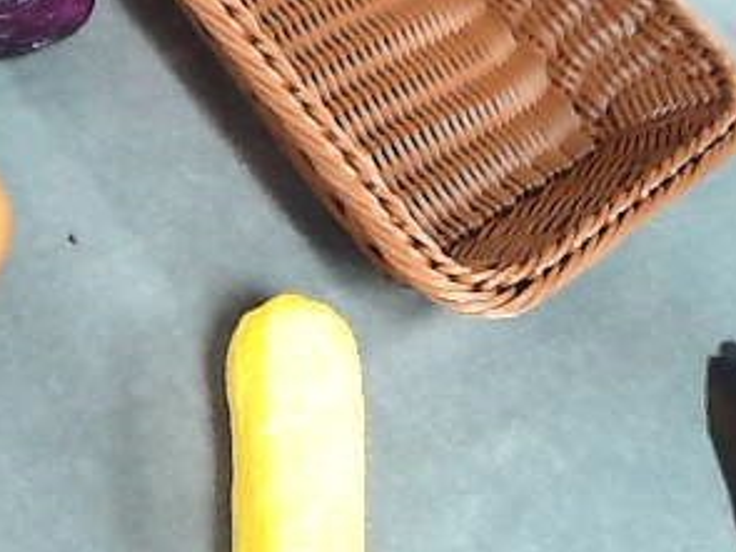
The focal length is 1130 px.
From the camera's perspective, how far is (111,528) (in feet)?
1.149

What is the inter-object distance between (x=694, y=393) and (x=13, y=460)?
0.267 metres

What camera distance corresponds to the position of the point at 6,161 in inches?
15.33

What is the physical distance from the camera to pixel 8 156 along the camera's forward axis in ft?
1.283

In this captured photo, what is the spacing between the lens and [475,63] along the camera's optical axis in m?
0.492

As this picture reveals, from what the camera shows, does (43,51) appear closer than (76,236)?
No

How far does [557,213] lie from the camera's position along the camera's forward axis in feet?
1.391

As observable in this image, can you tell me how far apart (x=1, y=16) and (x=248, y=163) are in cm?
10.5

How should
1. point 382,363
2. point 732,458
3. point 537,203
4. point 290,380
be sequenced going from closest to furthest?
point 732,458
point 290,380
point 382,363
point 537,203

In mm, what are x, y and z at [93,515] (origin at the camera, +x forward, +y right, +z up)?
(350, -83, -72)

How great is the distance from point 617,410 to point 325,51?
0.602ft

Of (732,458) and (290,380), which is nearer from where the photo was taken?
(732,458)

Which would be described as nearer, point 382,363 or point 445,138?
point 382,363

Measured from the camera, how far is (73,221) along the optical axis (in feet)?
1.281

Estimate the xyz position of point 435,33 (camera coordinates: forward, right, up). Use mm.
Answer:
(489, 30, 106)

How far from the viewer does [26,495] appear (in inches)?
13.55

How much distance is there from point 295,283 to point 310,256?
1.4cm

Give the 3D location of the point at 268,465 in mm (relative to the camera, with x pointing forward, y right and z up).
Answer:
(340, -29, -55)

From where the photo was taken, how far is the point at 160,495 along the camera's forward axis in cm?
36.1

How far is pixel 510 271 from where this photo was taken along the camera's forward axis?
0.376 m

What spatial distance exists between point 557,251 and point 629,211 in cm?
4.1

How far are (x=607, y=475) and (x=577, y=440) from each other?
0.64 inches

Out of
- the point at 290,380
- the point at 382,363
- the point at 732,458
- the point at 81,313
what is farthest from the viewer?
the point at 382,363
